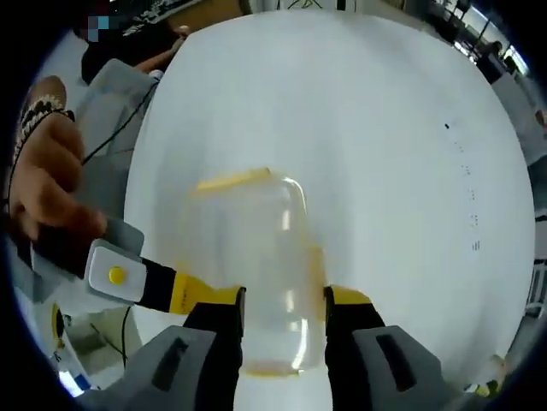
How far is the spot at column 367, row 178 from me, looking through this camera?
I'd estimate 19.9 centimeters.
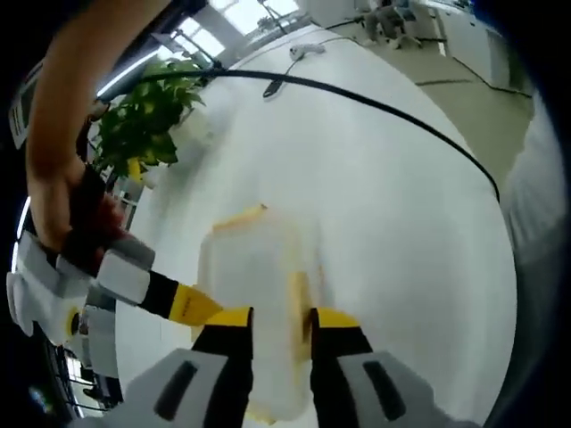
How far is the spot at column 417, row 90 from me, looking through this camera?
I'd estimate 18.8 centimeters.
